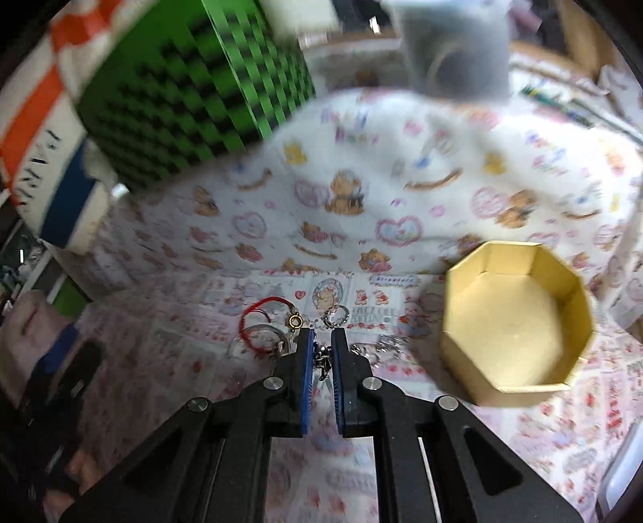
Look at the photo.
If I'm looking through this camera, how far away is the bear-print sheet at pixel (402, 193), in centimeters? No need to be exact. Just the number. 16
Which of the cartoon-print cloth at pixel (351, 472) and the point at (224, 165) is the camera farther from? point at (224, 165)
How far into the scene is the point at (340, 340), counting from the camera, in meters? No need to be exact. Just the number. 0.11
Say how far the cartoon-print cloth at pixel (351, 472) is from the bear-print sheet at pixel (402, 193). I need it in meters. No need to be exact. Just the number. 0.19
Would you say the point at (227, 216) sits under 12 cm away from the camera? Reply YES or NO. NO
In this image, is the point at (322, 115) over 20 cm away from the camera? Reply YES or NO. NO
